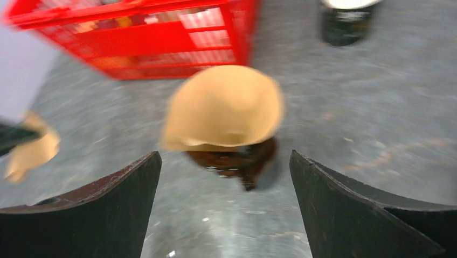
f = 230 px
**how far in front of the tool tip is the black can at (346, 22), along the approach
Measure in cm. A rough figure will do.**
33 cm more.

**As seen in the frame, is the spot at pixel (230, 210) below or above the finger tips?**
The spot at pixel (230, 210) appears below the finger tips in the frame.

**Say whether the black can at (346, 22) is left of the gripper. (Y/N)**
N

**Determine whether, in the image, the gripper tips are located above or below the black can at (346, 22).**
In the image, the gripper tips are below the black can at (346, 22).

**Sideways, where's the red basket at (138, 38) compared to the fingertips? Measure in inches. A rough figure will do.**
My estimate is 6 in to the left.

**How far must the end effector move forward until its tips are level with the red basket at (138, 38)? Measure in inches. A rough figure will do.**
About 12 in along the axis.

